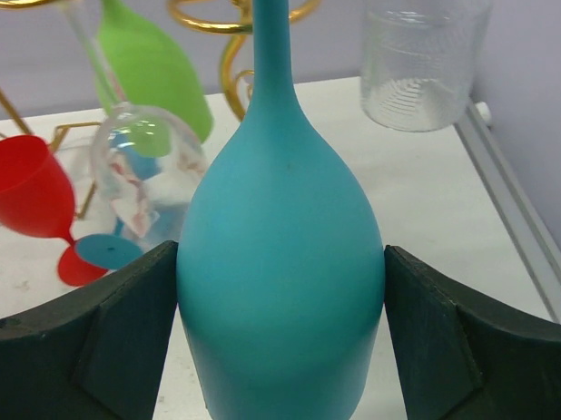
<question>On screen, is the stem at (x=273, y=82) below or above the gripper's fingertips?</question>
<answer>above</answer>
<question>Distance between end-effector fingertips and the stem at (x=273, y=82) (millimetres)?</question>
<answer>71 mm</answer>
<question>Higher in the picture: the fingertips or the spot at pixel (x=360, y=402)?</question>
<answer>the fingertips</answer>
